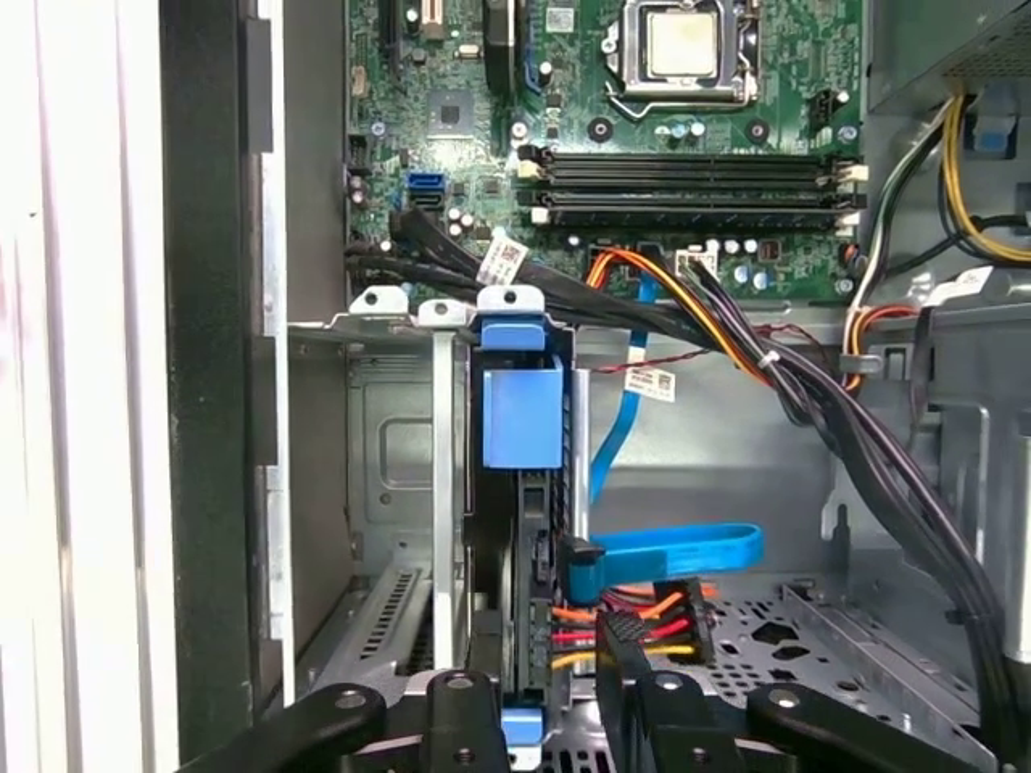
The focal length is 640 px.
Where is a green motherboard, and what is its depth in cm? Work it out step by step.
Location: (424, 111)
Opposite edges: (350, 151), (859, 151)
Span in pixels = 859 - 350 = 509 px
Actual span: about 24.3 cm
Depth = focal length * actual span / span in pixels = 640 * 24.3 / 509 = 30.6 cm
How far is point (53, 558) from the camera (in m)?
0.331
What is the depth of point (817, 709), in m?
0.109
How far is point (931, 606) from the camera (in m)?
0.257
